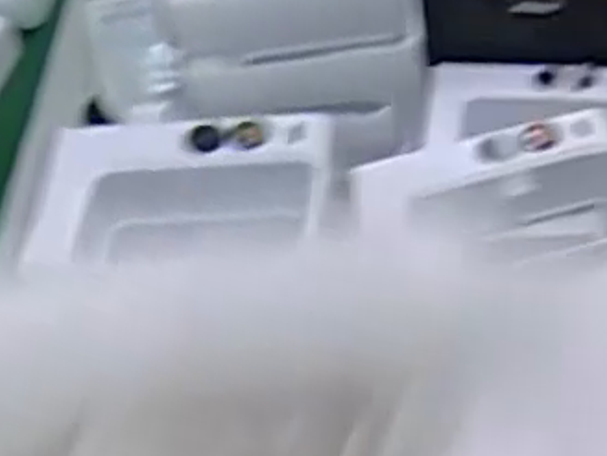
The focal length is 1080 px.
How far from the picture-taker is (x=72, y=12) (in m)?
0.605

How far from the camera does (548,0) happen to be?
49.3cm

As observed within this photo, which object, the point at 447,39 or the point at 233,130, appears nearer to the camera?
the point at 233,130

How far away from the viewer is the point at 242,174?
14.06 inches

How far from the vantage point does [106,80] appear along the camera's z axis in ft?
1.762

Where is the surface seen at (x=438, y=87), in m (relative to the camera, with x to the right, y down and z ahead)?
(0.063, -0.065, 0.502)

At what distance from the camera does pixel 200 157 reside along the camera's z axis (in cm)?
35.6

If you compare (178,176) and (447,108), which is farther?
(447,108)

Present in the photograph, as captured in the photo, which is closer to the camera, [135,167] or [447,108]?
[135,167]

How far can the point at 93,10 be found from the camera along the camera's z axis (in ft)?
1.969

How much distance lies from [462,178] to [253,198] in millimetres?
74

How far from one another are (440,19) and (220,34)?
109 mm

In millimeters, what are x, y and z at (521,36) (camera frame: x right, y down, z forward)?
(100, -88, 497)

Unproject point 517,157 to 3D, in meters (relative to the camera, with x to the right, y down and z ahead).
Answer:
(0.075, -0.025, 0.377)

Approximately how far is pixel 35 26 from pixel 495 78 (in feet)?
0.862

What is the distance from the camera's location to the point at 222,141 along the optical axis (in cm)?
35.9

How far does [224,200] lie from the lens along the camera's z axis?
14.33 inches

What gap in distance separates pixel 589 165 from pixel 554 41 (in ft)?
0.460

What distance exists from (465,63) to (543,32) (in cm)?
3.9

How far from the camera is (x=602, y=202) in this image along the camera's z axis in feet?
1.264

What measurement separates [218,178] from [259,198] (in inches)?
0.63
